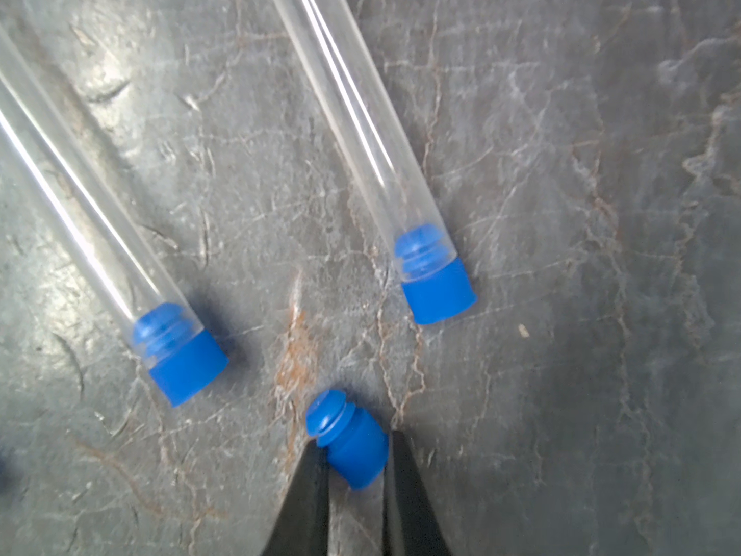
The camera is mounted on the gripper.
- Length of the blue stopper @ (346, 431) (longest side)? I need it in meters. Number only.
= 0.025
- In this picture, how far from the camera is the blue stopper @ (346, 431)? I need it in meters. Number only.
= 0.088
